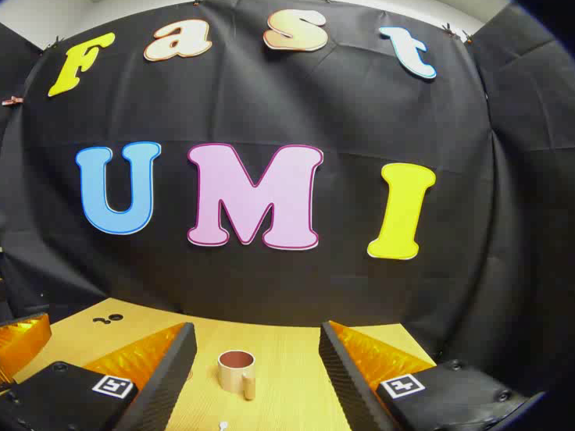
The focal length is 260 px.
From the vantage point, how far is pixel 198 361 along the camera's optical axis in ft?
1.65

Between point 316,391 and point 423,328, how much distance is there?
1.700ft

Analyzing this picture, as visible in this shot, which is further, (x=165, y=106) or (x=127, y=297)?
(x=127, y=297)

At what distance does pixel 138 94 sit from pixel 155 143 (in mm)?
217

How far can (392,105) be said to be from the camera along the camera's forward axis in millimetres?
634

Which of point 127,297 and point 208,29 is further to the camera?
point 127,297

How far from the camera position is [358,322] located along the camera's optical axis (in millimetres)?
706

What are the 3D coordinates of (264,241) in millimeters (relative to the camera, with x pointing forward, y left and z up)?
(660, 61, -79)

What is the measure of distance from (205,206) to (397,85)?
0.72m

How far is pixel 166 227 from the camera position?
0.66 m

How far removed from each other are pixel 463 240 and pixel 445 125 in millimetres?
420

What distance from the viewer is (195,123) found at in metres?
0.62

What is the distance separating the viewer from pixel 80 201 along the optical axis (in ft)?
2.03

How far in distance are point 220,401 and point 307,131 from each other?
2.503 ft

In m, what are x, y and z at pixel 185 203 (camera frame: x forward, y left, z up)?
(0.643, 0.277, 0.038)

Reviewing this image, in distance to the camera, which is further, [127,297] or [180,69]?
[127,297]

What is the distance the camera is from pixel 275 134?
630 millimetres

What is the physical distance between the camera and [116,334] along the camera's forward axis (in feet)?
1.76

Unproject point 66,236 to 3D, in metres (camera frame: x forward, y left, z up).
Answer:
(0.642, 0.794, -0.087)

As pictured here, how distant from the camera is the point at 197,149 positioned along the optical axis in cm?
62.2

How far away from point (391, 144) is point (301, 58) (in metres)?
0.39
